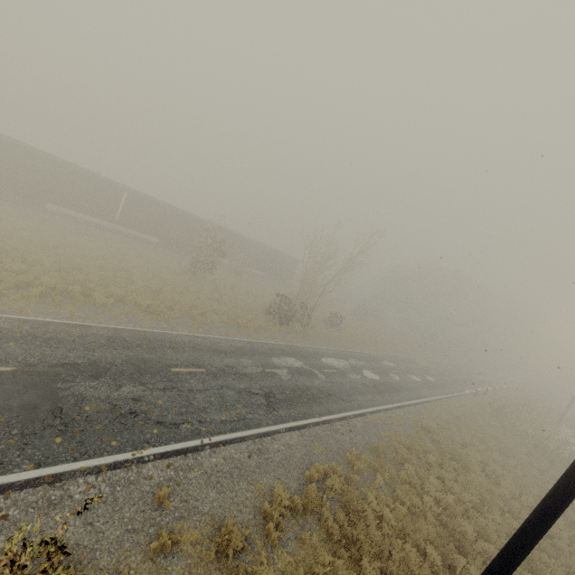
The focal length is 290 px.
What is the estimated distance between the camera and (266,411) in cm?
1171

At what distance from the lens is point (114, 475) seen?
6.88m

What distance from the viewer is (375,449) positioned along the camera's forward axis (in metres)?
12.5

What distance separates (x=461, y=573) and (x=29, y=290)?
19.5 meters

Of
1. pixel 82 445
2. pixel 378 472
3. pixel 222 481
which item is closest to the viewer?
pixel 82 445

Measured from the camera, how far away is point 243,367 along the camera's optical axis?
47.2 feet

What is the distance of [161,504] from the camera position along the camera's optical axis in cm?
672

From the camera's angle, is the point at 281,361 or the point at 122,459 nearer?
the point at 122,459

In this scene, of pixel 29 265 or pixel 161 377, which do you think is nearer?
pixel 161 377

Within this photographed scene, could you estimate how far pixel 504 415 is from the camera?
88.4 ft

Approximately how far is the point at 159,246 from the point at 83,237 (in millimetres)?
8797

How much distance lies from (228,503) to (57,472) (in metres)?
3.99

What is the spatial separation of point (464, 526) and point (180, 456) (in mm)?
9954

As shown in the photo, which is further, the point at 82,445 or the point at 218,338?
the point at 218,338

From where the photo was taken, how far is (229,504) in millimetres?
7436

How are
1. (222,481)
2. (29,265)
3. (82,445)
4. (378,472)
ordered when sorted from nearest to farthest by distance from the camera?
(82,445) → (222,481) → (378,472) → (29,265)

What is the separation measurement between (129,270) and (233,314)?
852cm

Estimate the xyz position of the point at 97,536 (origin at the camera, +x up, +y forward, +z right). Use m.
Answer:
(-4.87, 5.64, -3.71)

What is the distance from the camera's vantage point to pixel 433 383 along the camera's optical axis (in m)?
28.3

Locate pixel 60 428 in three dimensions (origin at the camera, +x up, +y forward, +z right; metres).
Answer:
(-3.51, 7.22, -5.66)

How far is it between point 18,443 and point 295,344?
1709cm
